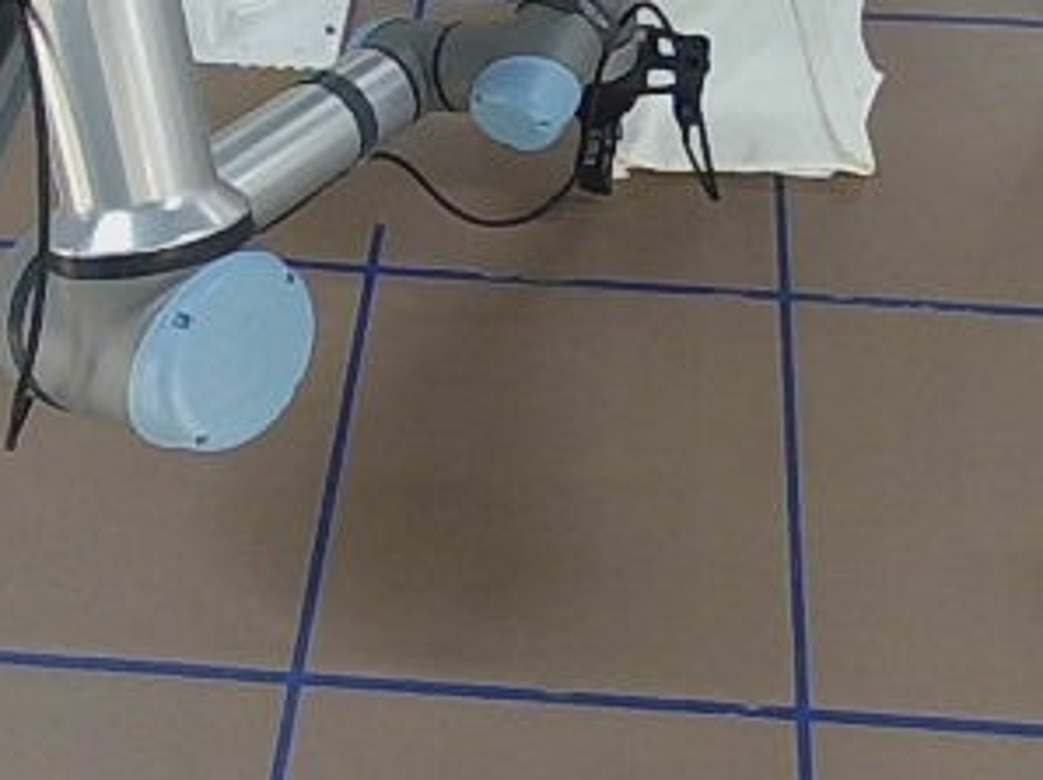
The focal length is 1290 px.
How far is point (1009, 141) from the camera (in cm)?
135.1
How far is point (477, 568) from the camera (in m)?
1.071
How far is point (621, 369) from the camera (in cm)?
118.4
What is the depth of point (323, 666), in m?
1.026
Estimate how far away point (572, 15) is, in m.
0.998
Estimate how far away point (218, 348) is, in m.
0.700
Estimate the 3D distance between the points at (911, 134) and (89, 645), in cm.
93.4
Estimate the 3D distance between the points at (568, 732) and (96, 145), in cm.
57.7
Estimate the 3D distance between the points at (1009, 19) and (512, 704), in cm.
95.5
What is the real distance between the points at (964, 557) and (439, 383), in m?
0.479
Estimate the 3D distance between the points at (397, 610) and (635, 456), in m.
0.245
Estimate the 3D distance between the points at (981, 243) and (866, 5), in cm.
34.6
